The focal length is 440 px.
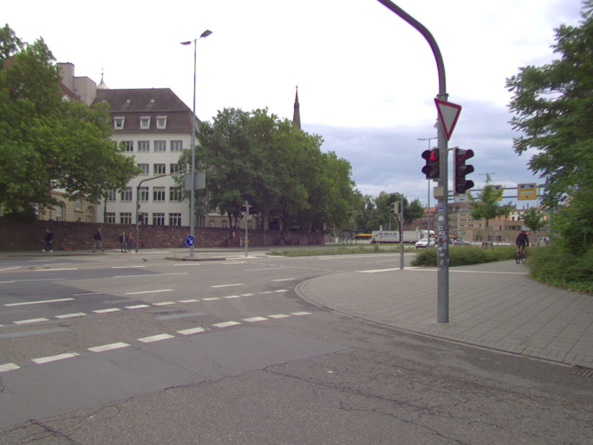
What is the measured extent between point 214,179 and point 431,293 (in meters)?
39.9

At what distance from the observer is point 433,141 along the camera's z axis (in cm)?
827

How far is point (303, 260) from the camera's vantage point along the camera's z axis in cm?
2333

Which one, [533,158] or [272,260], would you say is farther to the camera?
[272,260]

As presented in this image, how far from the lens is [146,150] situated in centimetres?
5865

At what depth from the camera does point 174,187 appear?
168 feet

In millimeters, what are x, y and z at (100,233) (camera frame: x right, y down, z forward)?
(-17061, 918, 36994)

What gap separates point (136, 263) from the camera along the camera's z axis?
18557 millimetres

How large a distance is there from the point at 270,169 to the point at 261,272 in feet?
124

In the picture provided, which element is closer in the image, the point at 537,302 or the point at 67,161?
the point at 537,302

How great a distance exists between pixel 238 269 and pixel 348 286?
239 inches

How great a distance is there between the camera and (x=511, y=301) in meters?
9.68

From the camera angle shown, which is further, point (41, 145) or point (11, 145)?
point (41, 145)

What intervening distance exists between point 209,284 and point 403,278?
608 cm

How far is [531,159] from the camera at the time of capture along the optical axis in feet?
72.7

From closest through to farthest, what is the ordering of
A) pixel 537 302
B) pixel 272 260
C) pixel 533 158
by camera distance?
pixel 537 302 < pixel 533 158 < pixel 272 260

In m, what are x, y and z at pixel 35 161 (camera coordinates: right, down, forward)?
(-16.81, -3.80, 26.91)

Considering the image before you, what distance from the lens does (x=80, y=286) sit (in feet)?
35.7

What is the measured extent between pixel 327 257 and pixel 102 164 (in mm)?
20998

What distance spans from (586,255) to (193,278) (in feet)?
36.5

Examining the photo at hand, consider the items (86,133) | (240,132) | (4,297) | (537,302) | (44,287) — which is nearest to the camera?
(4,297)

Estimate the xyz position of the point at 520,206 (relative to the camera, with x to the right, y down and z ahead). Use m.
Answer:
(23.97, -1.72, 49.89)

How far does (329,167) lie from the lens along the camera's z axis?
71.0 metres
